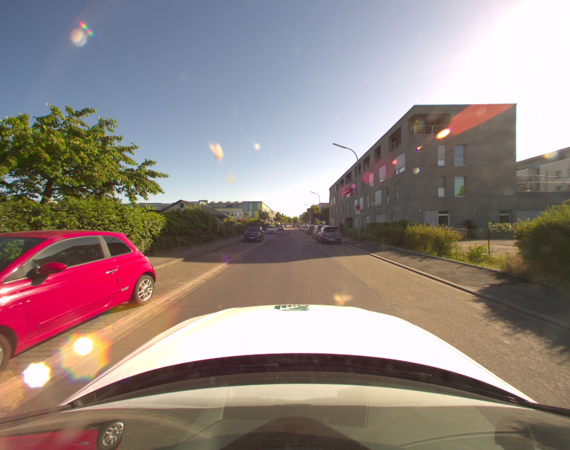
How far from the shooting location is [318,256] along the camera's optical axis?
10.3 m

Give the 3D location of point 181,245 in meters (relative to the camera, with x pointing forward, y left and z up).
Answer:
(12.74, 6.42, -1.28)

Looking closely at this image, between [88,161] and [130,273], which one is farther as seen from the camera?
[88,161]

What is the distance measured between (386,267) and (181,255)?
836 centimetres

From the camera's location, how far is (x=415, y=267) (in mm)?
7842

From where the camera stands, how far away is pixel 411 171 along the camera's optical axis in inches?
1011

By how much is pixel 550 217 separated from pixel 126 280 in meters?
9.89

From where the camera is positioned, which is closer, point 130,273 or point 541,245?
point 130,273

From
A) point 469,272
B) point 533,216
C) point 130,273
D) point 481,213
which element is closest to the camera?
point 130,273

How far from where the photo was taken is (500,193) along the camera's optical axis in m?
24.5

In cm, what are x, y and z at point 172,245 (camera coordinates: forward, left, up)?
(1175, 642, -117)

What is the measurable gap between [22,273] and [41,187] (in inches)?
398

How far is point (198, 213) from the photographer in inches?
613

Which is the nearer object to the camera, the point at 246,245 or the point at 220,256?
the point at 220,256

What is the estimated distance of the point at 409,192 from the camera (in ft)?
85.2

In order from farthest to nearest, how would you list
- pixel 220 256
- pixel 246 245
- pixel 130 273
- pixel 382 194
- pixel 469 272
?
pixel 382 194
pixel 246 245
pixel 220 256
pixel 469 272
pixel 130 273

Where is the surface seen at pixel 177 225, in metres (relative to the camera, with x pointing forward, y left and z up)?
(11.72, 6.11, -0.10)

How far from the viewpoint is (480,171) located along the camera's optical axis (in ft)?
80.5

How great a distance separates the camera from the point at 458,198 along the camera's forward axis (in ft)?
80.6

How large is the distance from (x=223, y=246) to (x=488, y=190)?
1166 inches

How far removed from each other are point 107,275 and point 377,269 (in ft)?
24.1

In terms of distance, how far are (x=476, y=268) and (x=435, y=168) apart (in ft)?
72.3

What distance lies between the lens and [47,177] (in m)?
8.70
